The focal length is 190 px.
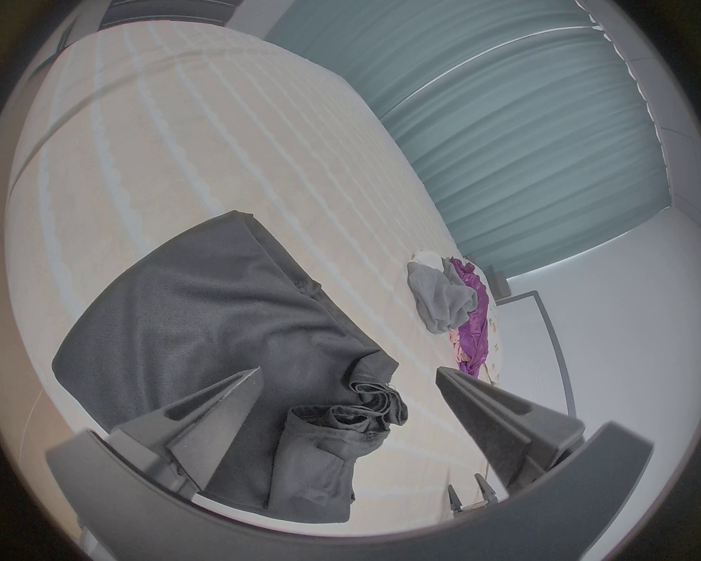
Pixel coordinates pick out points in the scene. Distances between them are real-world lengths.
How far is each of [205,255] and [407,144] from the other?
156.3 centimetres

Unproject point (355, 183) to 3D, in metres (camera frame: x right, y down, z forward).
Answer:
(0.011, -0.215, 0.387)

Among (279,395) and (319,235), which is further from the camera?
(319,235)

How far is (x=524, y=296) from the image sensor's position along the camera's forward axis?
1123 millimetres

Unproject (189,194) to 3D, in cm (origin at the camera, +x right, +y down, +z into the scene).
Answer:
(-15.9, -8.6, 14.1)

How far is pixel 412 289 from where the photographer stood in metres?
0.413

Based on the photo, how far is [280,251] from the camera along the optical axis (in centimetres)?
19.3

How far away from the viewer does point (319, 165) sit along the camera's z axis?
1.021 ft

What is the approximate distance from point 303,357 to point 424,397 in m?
0.291

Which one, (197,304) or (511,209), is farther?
(511,209)

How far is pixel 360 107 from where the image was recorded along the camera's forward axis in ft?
2.539

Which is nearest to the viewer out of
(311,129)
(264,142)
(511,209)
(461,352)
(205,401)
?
(205,401)

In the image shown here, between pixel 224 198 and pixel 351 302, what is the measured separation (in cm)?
20.2

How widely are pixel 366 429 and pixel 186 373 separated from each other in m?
0.161

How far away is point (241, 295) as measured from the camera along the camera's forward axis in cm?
14.0

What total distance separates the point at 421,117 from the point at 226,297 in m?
1.608

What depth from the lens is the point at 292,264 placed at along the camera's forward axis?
7.83 inches

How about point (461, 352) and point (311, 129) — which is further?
point (461, 352)

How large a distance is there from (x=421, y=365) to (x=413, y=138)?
1500mm

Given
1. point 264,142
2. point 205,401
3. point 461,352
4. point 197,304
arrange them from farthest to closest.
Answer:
point 461,352, point 264,142, point 197,304, point 205,401

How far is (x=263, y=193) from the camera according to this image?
0.684 feet

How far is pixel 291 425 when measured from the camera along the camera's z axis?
0.130 metres

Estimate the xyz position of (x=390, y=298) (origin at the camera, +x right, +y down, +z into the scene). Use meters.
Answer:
(0.073, 0.031, 0.338)
